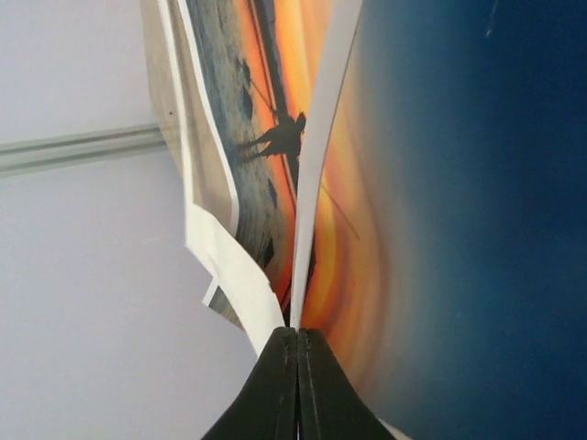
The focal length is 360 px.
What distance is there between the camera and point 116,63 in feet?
1.48

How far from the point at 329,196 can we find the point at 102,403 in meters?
0.32

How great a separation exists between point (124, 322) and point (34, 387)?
93 mm

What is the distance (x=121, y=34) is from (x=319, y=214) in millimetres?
399

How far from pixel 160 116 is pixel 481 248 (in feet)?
1.55

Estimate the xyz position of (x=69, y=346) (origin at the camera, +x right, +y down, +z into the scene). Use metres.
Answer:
(-0.230, 0.127, 0.361)

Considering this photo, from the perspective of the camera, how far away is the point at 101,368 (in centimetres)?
35.7

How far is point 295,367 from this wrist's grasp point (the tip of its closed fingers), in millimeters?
24

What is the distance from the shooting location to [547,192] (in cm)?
8.5

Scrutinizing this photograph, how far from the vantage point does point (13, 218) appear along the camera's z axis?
0.43 m

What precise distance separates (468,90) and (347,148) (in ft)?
0.19

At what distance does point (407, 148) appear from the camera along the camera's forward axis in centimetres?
12.0

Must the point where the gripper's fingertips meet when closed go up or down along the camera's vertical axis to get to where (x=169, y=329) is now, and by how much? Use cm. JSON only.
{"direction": "down", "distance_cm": 8.6}

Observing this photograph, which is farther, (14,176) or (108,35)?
(14,176)

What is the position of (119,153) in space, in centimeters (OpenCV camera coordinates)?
(-25.6, -9.9, 52.2)

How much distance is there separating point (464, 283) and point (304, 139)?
0.329 ft

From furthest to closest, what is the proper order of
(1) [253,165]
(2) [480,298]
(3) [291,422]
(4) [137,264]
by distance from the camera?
(4) [137,264] > (1) [253,165] > (2) [480,298] > (3) [291,422]

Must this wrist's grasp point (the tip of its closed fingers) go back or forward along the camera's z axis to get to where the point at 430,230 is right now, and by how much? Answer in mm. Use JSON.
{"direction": "forward", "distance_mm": 26}

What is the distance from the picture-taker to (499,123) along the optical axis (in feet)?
0.30

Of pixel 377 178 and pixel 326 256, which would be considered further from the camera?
pixel 326 256

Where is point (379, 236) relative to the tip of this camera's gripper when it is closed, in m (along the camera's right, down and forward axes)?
(0.033, -0.028, 0.050)

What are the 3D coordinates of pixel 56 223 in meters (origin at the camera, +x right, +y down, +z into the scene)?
(-0.294, 0.003, 0.437)

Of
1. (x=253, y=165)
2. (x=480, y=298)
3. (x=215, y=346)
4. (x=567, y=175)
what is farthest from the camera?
(x=215, y=346)

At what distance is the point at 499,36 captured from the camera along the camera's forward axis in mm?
85

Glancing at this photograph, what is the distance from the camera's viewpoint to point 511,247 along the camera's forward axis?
9.6 cm

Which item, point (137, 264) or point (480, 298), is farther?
point (137, 264)

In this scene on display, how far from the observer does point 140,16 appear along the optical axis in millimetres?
422
